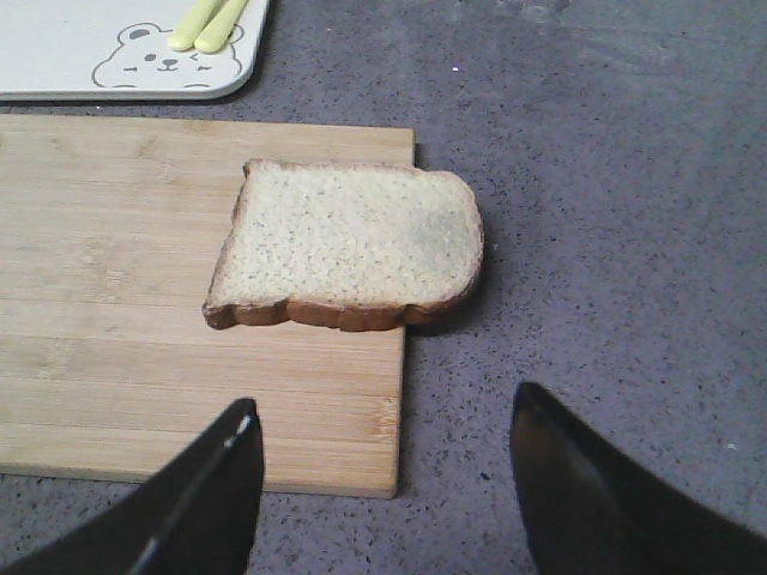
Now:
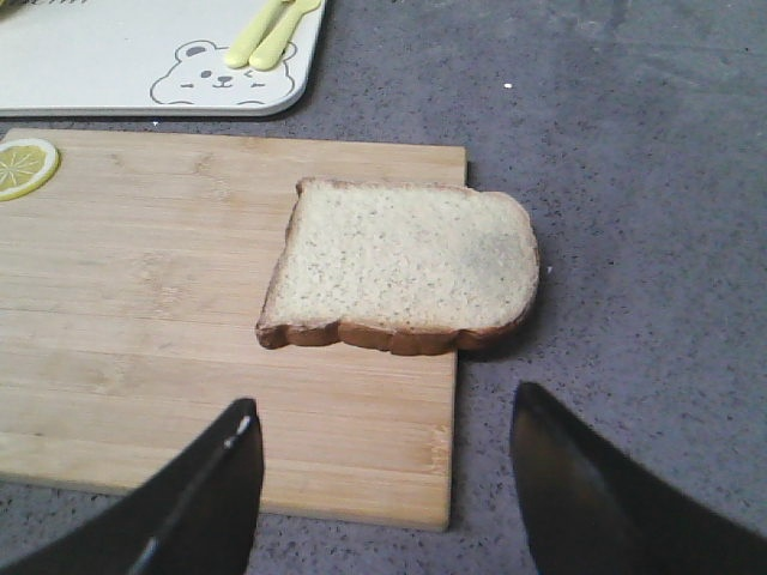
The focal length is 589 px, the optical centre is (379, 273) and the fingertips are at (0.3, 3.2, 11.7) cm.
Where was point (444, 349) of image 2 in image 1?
[391, 324]
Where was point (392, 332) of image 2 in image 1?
[340, 308]
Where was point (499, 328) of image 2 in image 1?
[444, 302]
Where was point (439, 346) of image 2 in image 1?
[386, 321]
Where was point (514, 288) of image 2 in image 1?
[459, 264]
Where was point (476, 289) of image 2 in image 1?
[422, 265]
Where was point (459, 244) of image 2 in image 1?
[406, 223]
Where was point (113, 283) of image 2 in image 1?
[55, 268]
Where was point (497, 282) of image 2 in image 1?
[443, 258]
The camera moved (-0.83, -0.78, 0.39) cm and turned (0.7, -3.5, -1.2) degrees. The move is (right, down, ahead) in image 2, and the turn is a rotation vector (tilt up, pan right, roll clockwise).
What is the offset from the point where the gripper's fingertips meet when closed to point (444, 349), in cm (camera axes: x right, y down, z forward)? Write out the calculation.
Same point in image 1: (391, 324)
Lens distortion: small
With the camera's turn undone = (391, 324) rotated by (-0.7, 3.5, 1.2) degrees = (426, 332)
Disparity in x = 426 - 444 = -18 px
Pixels from centre = 426 - 379 = 47 px
Depth = (focal length * move right - pixels from centre * move ahead) / disparity = (589 * (-0.83) - 47 * 0.39) / (-18) = (-488.87 - 18.33) / (-18) = -507.2 / (-18) = 28.2 cm
Right of the camera = (x - centre x) * depth / focal length = (444 - 379) * 28.2 / 589 = 3.1 cm
Down from the camera = (y - centre y) * depth / focal length = (349 - 273) * 28.2 / 589 = 3.6 cm
From the fingertips = (right, down, depth) - fingertips = (3.1, 3.6, 28.2) - (0.3, 3.2, 11.7) = (2.8, 0.4, 16.5) cm
Between the fingers? no
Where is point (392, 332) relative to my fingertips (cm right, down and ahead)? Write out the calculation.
Same point in image 1: (340, 308)
Lens distortion: small
With the camera's turn undone = (340, 308) rotated by (-0.7, 3.5, 1.2) degrees = (375, 315)
Disparity in x = 375 - 392 = -17 px
Pixels from centre = 375 - 379 = -4 px
Depth = (focal length * move right - pixels from centre * move ahead) / disparity = (589 * (-0.83) - (-4) * 0.39) / (-17) = (-488.87 - (-1.56)) / (-17) = -487.31 / (-17) = 28.7 cm
Right of the camera = (x - centre x) * depth / focal length = (392 - 379) * 28.7 / 589 = 0.6 cm
Down from the camera = (y - centre y) * depth / focal length = (332 - 273) * 28.7 / 589 = 2.9 cm
From the fingertips = (right, down, depth) - fingertips = (0.6, 2.9, 28.7) - (0.3, 3.2, 11.7) = (0.3, -0.3, 17.0) cm
Between the fingers? no
